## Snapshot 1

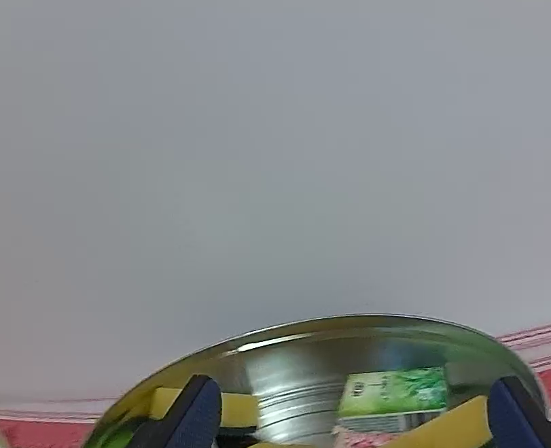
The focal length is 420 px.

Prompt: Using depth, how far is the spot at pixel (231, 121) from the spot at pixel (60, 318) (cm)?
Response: 32.1

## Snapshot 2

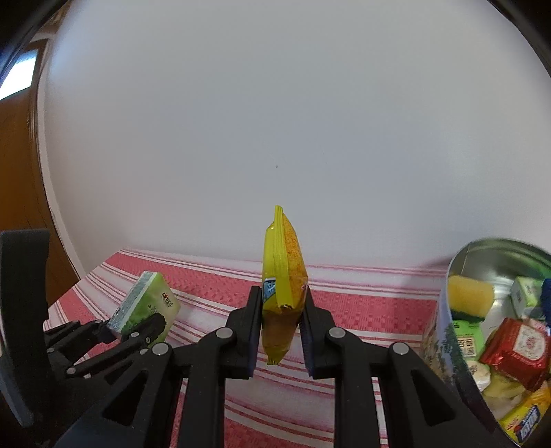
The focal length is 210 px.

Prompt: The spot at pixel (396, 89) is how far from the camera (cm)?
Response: 18.0

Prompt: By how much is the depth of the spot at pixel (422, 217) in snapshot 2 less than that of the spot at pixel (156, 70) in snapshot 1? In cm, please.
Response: 14.6

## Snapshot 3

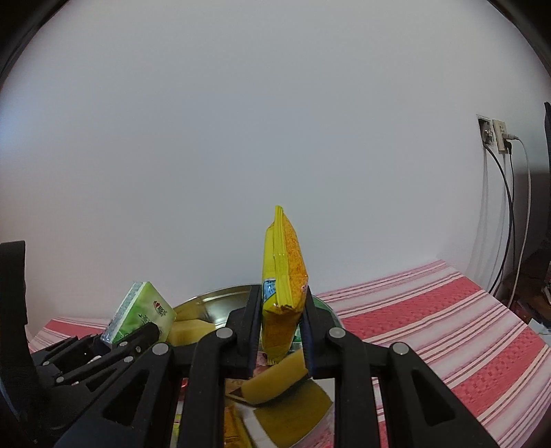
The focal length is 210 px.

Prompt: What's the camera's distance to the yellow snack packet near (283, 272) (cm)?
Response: 9.8

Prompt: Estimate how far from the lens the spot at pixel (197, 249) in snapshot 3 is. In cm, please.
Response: 40.1

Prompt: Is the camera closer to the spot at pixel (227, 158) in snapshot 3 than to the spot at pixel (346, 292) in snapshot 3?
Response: yes

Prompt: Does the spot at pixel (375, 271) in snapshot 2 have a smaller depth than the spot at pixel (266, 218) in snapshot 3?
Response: yes

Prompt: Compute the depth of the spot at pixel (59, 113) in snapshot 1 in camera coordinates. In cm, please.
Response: 42.2

